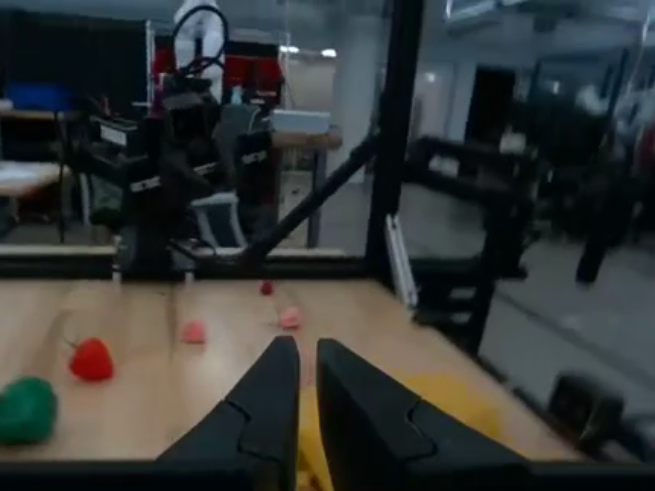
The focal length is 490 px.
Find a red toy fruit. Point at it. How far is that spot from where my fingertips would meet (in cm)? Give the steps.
Where the fingertips would meet: pixel (307, 364), depth: about 11.0 cm
Red toy fruit: pixel (91, 365), depth: about 46.6 cm
Ahead = object depth - fingertip depth = 46.6 - 11.0 = 35.6 cm
Right of the fingertips: about -17.1 cm
Down from the fingertips: about 6.4 cm
Total distance = sqrt(ahead^2 + right^2 + down^2) = sqrt(35.6^2 + (-17.1)^2 + 6.4^2) = 40.0 cm
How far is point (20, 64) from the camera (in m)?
4.014
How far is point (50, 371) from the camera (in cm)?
47.8
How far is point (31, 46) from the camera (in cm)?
398.0
